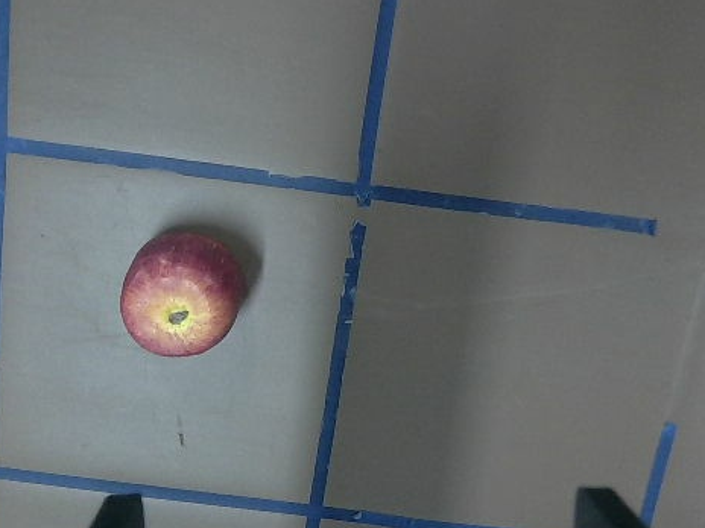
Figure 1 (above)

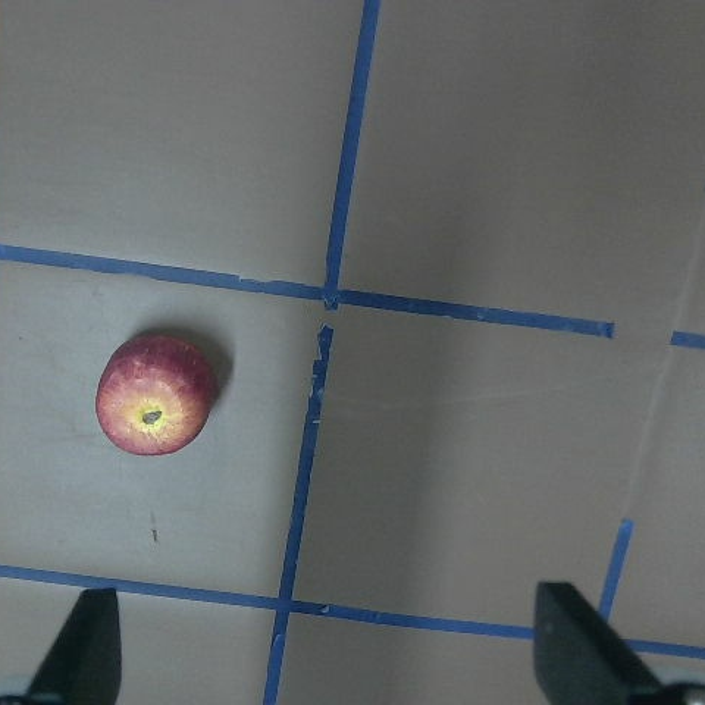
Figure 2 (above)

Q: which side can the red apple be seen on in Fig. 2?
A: left
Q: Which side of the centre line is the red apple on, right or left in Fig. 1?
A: left
